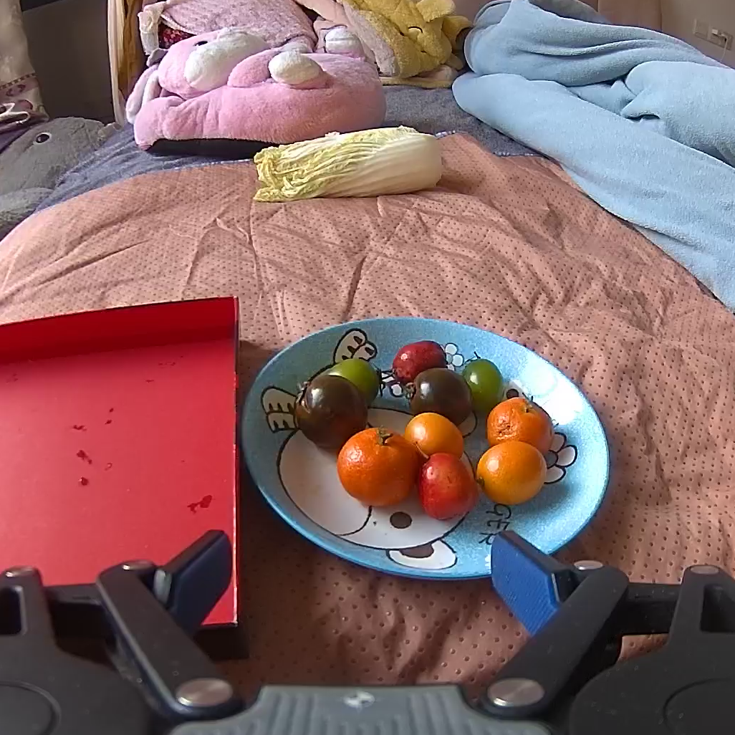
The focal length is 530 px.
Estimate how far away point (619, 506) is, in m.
0.263
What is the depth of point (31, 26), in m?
1.145
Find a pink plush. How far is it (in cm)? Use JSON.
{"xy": [215, 84], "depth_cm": 62.7}
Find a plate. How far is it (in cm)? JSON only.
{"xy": [295, 475], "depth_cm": 28.0}
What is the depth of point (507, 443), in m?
0.270
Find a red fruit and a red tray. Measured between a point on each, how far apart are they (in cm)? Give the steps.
Red fruit: at (446, 484), depth ≈ 25.1 cm
Red tray: at (72, 445), depth ≈ 28.6 cm
Offset across the image ≈ 21.4 cm
Depth offset = 28.6 - 25.1 = 3.5 cm
Straight-line distance = √(offset across the image² + depth offset²) = √(21.4² + 3.5²) = 21.7 cm
